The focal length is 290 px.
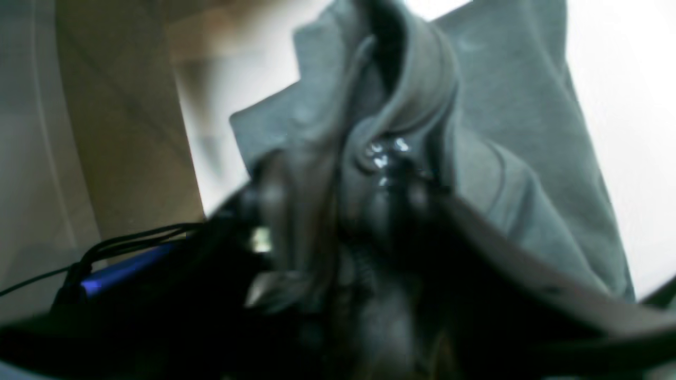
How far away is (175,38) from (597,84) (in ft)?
0.682

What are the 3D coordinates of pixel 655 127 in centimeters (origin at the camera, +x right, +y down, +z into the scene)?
(13.4, -2.7, 12.1)

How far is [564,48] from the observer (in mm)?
122

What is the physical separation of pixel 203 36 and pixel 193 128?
50 mm

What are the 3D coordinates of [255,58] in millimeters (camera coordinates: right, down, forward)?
(-44, -69, 151)

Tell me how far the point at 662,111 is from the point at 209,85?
213 mm

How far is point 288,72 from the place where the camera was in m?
0.148

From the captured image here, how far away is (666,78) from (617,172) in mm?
41

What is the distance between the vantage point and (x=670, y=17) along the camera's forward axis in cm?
11.1

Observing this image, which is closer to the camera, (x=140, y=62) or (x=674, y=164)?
(x=674, y=164)

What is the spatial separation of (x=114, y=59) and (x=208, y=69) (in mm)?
1085

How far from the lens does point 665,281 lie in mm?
131

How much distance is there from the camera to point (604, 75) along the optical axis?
0.397ft

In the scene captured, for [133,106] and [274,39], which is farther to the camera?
[133,106]

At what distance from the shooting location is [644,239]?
0.426 feet

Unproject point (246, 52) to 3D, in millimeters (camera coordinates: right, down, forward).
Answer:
(-49, -72, 152)

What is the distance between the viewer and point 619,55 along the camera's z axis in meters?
0.118

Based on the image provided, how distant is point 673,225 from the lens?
0.125 meters

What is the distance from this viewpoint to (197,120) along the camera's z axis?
167mm
